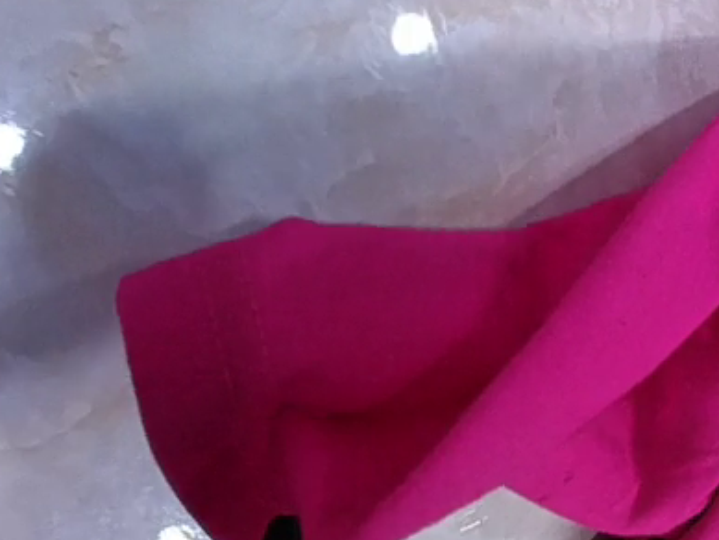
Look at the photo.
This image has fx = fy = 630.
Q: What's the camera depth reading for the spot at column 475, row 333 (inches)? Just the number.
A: 6.1
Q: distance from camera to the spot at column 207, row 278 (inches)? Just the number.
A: 5.2
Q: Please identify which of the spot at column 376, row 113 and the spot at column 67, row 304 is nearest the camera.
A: spot at column 67, row 304
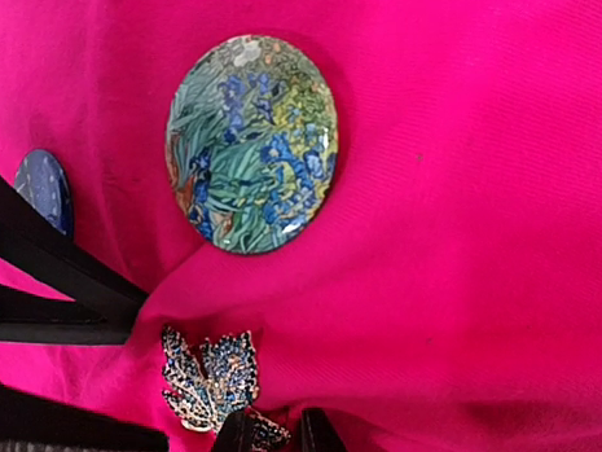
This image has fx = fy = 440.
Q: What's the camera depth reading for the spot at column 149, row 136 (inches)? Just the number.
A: 4.2
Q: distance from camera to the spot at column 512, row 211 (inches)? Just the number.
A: 2.8
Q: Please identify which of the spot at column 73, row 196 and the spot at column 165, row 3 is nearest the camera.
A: spot at column 165, row 3
